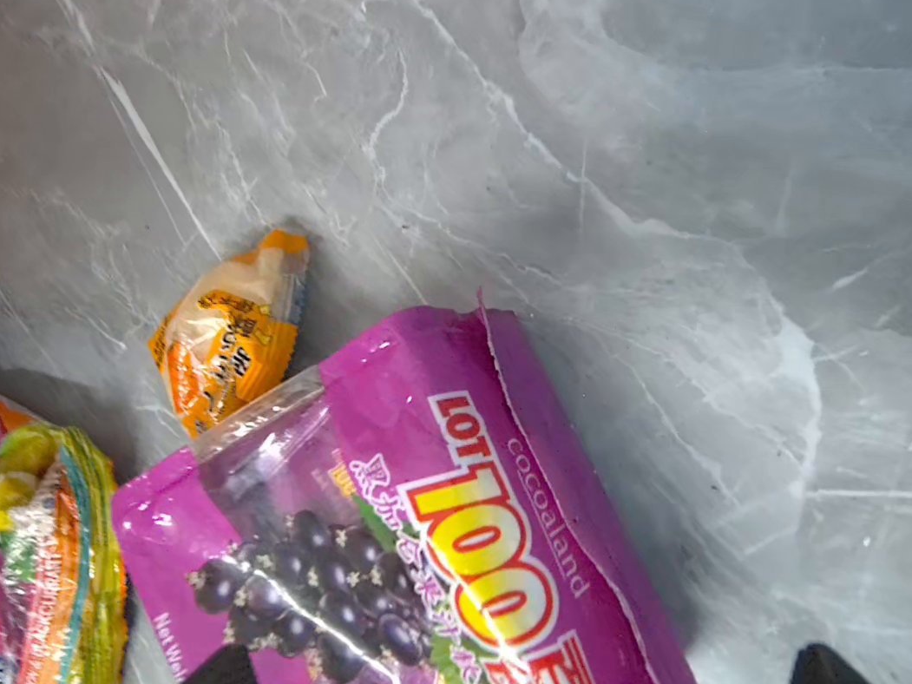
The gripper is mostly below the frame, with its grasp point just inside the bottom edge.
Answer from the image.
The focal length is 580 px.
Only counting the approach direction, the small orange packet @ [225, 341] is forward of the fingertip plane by 0.133 m.
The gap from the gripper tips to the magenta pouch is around 0.075 m.
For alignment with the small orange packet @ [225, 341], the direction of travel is left.
